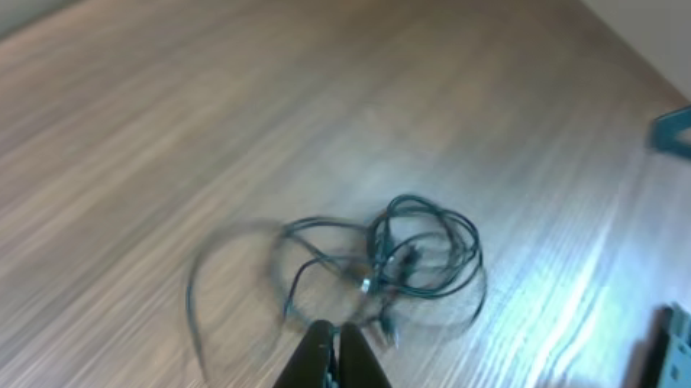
<question>From the camera's viewpoint, is the surface at (435, 154) closer in than the surface at (374, 325)? Reply YES or NO.</question>
<answer>NO</answer>
<question>Depth of the surface at (535, 369) from the viewer? No need to be exact.</question>
<answer>50 centimeters</answer>
<question>From where the camera stands, is the surface at (506, 51) or the surface at (542, 326) closer?</question>
<answer>the surface at (542, 326)</answer>
